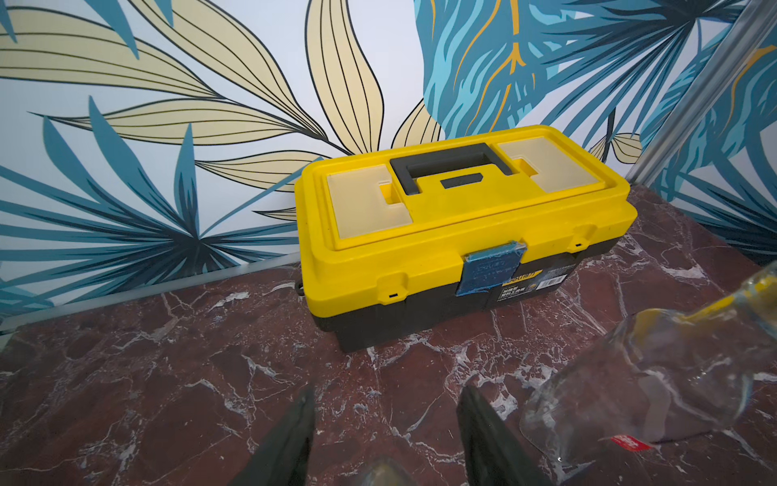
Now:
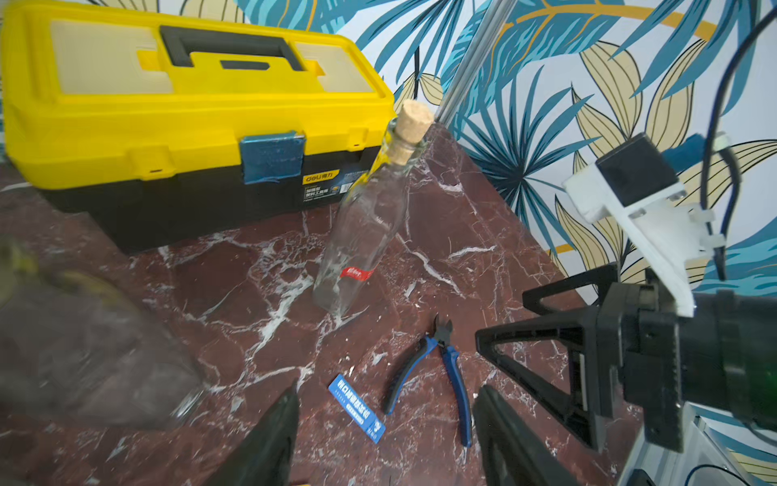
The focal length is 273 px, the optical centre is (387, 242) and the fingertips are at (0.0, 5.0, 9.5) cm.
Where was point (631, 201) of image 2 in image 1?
out of view
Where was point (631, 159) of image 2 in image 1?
out of view
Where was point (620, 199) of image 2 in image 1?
out of view
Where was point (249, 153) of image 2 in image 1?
[470, 270]
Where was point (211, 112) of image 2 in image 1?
[444, 238]
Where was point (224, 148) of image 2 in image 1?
[451, 268]
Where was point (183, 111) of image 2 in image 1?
[425, 241]
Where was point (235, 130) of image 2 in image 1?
[459, 249]
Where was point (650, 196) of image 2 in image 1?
out of view
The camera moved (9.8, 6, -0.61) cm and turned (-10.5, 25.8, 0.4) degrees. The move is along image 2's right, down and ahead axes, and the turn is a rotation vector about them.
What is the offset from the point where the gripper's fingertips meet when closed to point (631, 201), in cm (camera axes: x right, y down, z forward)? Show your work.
In image 1: out of view, so can't triangulate
Depth ≈ 15.3 cm
Right of the camera ≈ 13.7 cm
Down from the camera ≈ -2.1 cm
Offset = (right, down, depth) - fingertips = (13.7, -2.1, 15.3) - (0.0, 5.0, 9.5) = (13.7, -7.1, 5.8) cm
Would closing now pinch that exact spot? no
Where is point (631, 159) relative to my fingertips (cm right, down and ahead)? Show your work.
In image 1: out of view, so can't triangulate
Depth ≈ 15.2 cm
Right of the camera ≈ 13.7 cm
Down from the camera ≈ -4.3 cm
Offset = (right, down, depth) - fingertips = (13.7, -4.3, 15.2) - (0.0, 5.0, 9.5) = (13.7, -9.3, 5.7) cm
Would closing now pinch that exact spot? no
